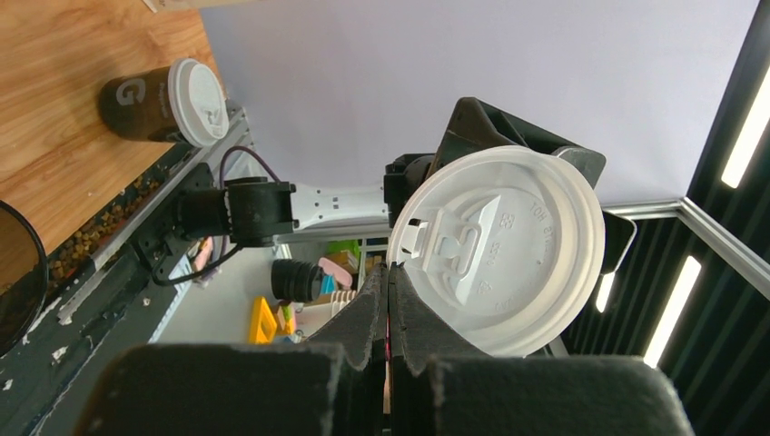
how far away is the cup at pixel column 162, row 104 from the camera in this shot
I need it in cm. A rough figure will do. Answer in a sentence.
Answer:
Looking through the camera, the cup at pixel column 162, row 104 is about 38 centimetres away.
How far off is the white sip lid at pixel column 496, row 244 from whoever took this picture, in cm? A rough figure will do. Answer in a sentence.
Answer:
In this image, the depth of the white sip lid at pixel column 496, row 244 is roughly 18 centimetres.
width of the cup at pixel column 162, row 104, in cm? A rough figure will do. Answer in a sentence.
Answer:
A grasp on the cup at pixel column 162, row 104 requires a jaw opening of about 7 centimetres.
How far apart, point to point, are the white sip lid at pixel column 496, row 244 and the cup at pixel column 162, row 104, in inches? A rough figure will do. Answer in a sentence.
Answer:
The cup at pixel column 162, row 104 lies at a distance from the white sip lid at pixel column 496, row 244 of about 14 inches.
